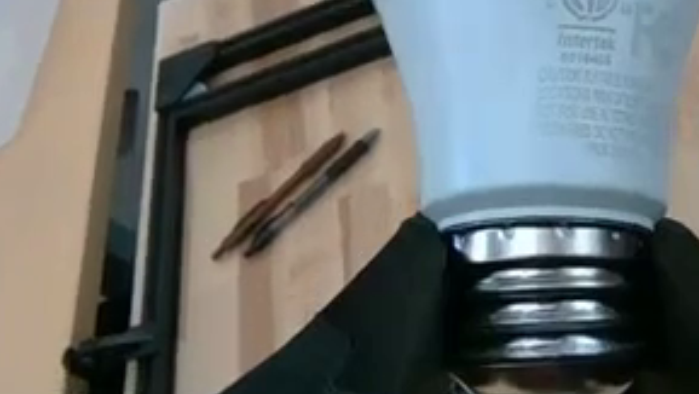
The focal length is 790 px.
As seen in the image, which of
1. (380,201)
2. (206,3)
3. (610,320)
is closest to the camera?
(610,320)

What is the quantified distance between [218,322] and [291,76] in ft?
0.705

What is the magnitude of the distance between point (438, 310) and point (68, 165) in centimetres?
72.5

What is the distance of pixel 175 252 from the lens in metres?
0.661

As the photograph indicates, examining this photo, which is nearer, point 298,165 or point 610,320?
point 610,320

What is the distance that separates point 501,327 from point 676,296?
20mm

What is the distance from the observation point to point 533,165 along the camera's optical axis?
90mm

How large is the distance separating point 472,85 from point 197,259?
0.581 metres

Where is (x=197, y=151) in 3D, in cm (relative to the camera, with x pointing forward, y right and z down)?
(71.2, -12.9, -4.2)

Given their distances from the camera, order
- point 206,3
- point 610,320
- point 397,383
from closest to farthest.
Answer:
point 397,383 → point 610,320 → point 206,3

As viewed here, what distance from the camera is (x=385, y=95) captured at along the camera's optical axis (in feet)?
2.128

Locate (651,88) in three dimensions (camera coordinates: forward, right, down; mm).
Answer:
(92, 37, -13)

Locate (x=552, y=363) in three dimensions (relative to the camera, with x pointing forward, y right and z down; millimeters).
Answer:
(87, 23, 19)

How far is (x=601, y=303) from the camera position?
0.087 m

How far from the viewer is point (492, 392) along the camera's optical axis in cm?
9.2

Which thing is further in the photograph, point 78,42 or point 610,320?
point 78,42

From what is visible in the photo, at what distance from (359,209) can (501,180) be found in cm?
51.7

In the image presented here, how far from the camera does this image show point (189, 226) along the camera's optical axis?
2.217ft

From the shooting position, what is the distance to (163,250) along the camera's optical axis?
25.92 inches

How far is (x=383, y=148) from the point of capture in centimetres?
62.4

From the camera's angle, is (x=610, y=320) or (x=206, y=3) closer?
(x=610, y=320)

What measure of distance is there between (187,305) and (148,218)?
8.7 centimetres

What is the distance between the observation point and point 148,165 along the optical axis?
0.718m
